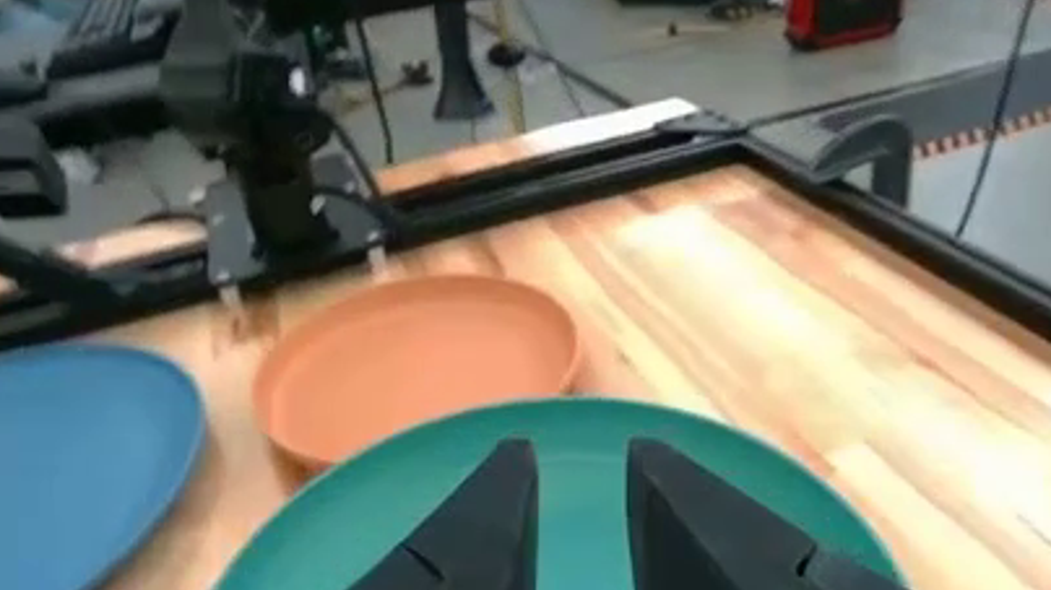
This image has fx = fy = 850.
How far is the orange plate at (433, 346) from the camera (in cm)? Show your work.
Actual span ~ 18.8 cm
Edges: (255, 405), (566, 309)
Span in the image = sqrt((566 - 255)**2 + (405 - 309)**2) = 325 px
Depth = focal length * actual span / span in the image = 850 * 18.8 / 325 = 49.2 cm
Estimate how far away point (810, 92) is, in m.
3.134
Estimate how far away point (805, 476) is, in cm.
34.0
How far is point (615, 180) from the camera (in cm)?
67.1
